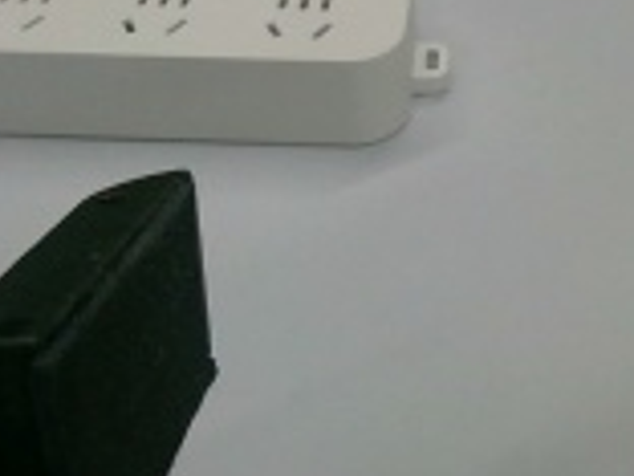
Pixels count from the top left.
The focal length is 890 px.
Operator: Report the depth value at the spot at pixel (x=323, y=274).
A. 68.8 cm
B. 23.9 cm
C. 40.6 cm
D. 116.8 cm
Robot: B
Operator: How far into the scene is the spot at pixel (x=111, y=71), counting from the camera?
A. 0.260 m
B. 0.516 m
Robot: A
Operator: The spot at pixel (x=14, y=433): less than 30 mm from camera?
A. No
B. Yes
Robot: A
